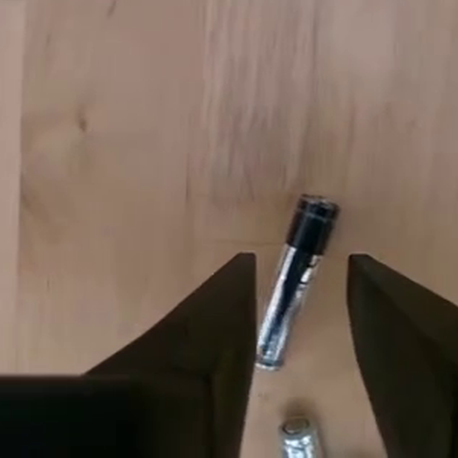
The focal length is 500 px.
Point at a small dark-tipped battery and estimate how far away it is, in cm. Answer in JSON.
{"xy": [293, 283], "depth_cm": 11.6}
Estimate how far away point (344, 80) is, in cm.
11.9
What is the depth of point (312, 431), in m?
0.121
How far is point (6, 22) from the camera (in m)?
0.125
